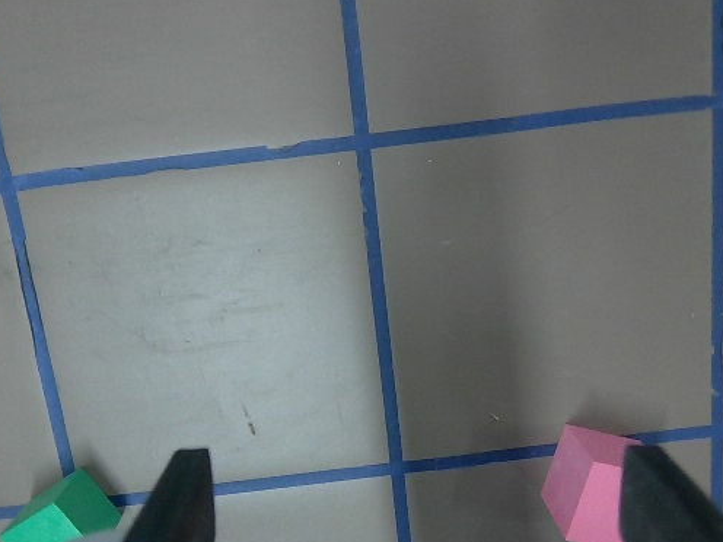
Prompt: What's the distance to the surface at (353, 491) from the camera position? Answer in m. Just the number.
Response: 0.50

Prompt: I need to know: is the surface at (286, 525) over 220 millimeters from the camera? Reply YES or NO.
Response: YES

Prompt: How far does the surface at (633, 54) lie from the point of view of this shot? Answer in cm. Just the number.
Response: 45

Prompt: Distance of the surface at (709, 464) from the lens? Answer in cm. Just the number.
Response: 50

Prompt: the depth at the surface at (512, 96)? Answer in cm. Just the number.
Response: 45

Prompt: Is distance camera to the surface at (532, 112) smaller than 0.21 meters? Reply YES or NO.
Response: NO

